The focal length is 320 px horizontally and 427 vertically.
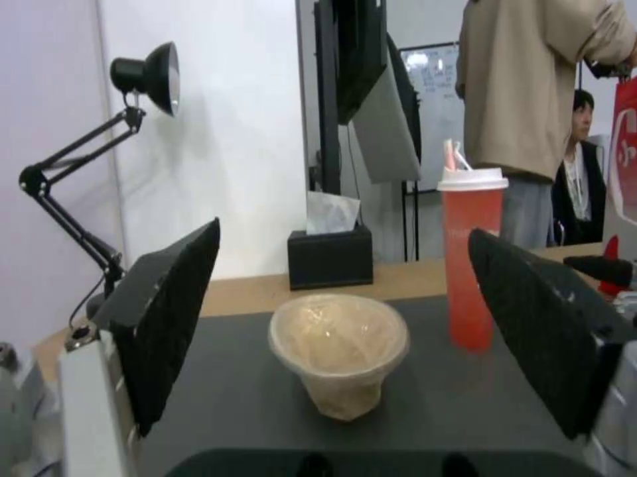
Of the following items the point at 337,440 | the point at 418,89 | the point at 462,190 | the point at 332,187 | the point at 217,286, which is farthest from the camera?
the point at 418,89

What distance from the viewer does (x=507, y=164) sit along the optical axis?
46.16 inches

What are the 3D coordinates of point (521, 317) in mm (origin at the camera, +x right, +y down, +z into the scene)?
(63, 18, 98)

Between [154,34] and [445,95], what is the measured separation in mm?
2606

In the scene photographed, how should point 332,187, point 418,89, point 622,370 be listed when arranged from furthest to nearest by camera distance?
point 418,89, point 332,187, point 622,370

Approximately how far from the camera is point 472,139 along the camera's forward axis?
135.1 cm

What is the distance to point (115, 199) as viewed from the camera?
0.89 meters

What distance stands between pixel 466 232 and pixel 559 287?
364 mm

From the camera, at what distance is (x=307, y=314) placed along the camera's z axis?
454 mm

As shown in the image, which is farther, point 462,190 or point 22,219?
point 22,219

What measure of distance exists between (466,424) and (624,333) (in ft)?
0.96

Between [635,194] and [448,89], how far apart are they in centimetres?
263.8

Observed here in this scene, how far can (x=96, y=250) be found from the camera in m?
0.73

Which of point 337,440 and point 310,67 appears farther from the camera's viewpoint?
point 310,67

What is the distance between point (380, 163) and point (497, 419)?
185.4cm

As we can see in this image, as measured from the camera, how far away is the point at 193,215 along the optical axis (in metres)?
0.91

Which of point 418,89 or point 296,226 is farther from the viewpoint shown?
point 418,89

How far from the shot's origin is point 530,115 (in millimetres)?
1134

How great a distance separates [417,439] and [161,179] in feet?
2.77

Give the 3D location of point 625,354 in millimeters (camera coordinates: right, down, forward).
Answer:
(68, 19, 71)

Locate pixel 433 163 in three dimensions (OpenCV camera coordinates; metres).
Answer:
(1.056, -0.510, 2.926)

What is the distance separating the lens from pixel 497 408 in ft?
1.12

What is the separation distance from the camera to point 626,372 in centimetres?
7.0
